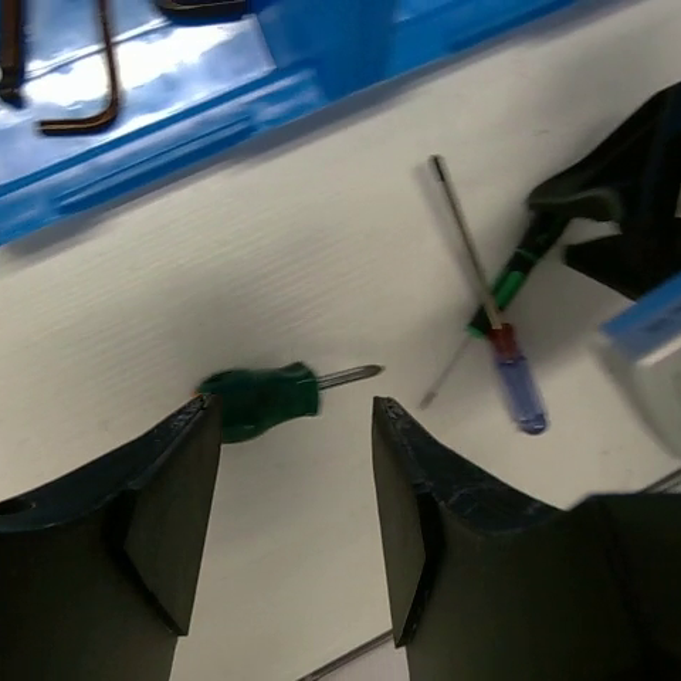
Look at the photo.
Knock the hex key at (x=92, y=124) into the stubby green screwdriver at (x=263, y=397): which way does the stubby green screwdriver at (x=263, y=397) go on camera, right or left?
right
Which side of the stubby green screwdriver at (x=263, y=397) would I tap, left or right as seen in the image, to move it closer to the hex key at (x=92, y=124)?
right
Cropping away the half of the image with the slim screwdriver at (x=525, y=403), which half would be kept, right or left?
left
